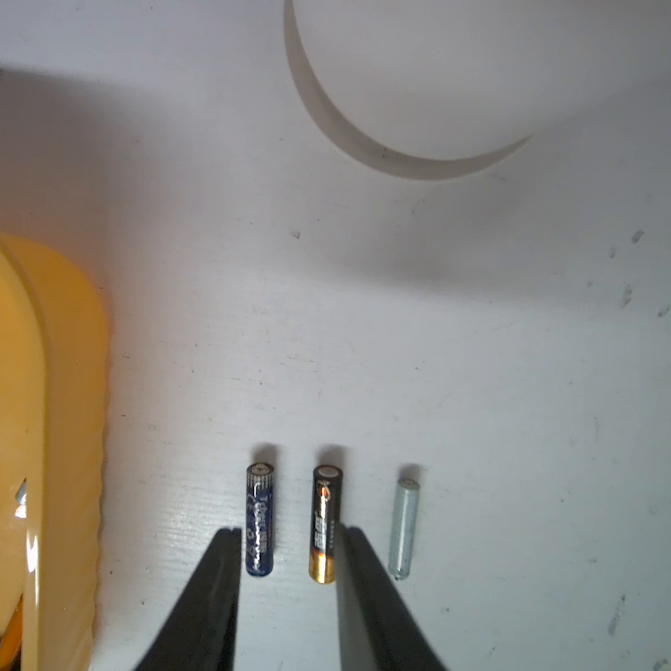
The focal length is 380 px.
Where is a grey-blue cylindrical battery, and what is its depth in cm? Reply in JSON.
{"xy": [258, 473], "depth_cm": 17.4}
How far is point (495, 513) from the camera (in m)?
0.183
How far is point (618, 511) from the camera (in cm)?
18.1
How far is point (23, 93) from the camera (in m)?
0.170
